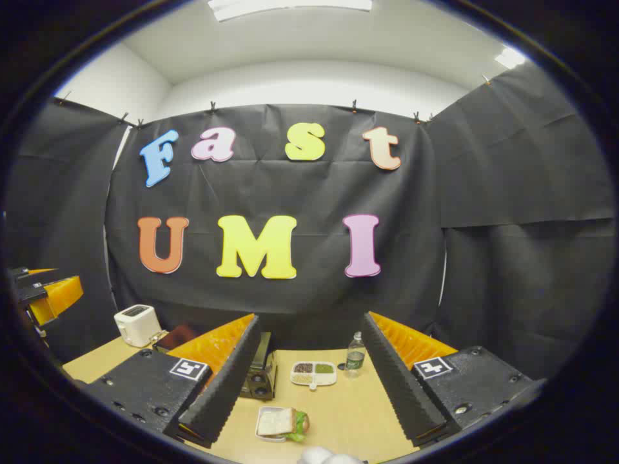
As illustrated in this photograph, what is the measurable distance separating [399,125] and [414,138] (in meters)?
0.118

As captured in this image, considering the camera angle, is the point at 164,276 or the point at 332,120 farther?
the point at 332,120

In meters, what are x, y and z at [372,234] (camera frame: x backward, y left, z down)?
(-0.838, -0.263, 0.013)

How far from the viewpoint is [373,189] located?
87.4 centimetres

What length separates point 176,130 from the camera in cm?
80.7

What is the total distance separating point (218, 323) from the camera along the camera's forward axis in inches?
29.49

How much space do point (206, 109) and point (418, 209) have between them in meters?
1.301

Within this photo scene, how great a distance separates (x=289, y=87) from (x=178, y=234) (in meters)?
1.091

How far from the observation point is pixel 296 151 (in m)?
0.860

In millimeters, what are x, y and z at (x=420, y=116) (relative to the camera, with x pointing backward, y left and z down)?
(-961, -699, -826)

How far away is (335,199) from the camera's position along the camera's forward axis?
0.849 m

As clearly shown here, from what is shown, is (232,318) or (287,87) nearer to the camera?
(232,318)

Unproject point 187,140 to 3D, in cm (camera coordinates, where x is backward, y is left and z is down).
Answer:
(-81.4, 61.5, -53.4)

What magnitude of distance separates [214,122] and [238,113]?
13.7cm

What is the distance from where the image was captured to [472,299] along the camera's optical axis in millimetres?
598

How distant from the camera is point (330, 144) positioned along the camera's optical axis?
88.1 cm

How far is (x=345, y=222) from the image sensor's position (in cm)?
83.7

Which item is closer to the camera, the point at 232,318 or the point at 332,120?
the point at 232,318

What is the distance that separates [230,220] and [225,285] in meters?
0.305

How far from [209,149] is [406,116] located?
1.119 metres

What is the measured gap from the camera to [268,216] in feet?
2.700
